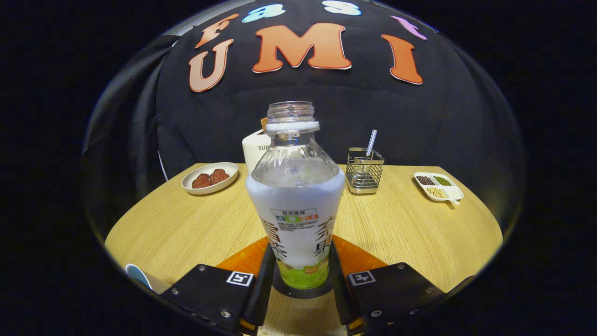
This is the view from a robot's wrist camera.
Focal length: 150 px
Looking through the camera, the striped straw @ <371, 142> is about 36.7 centimetres away.
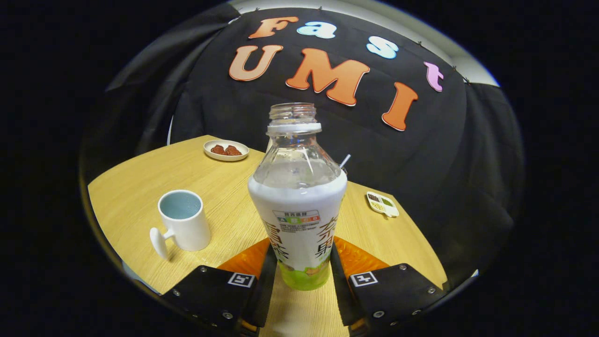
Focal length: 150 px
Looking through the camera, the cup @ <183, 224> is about 15.2 centimetres away.
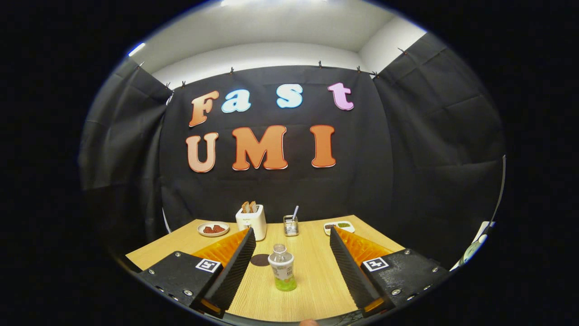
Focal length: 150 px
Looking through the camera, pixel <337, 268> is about 37.0 centimetres away.
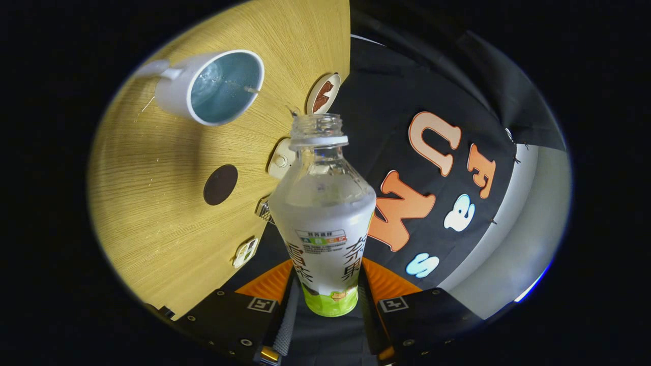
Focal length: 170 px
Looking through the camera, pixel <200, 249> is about 32.7 centimetres away.
